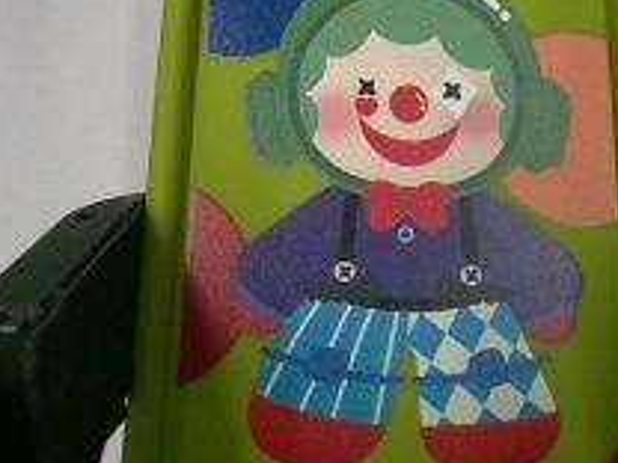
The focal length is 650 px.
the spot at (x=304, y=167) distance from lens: 0.08 meters
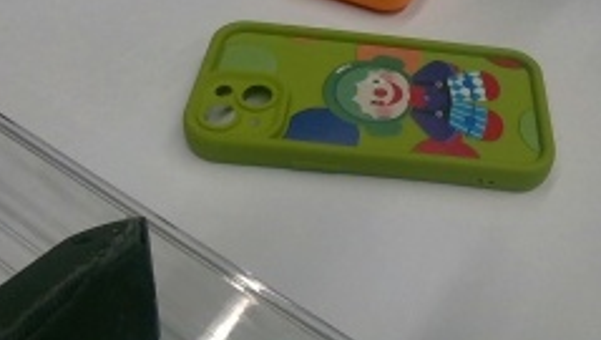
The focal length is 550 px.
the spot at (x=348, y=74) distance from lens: 0.24 meters
